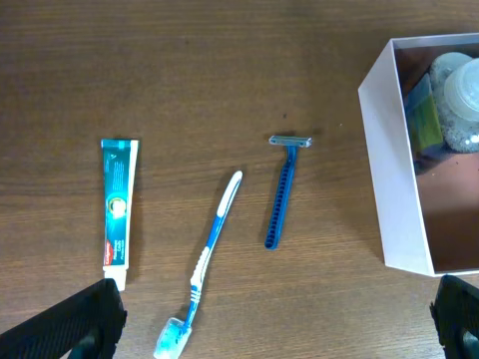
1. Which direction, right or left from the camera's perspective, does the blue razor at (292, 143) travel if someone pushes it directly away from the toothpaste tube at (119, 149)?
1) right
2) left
1) right
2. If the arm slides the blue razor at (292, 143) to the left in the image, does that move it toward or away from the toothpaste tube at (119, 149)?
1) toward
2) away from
1) toward
